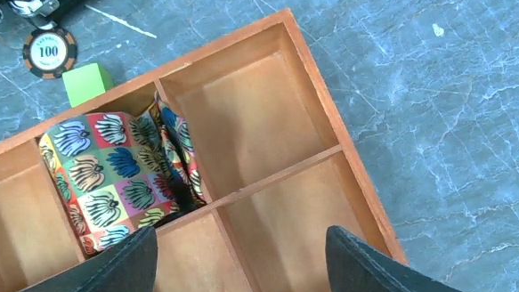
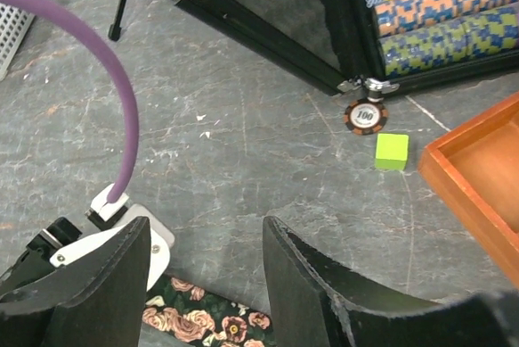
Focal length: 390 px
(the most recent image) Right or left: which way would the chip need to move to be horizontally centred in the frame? Left.
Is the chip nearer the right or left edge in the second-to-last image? Left.
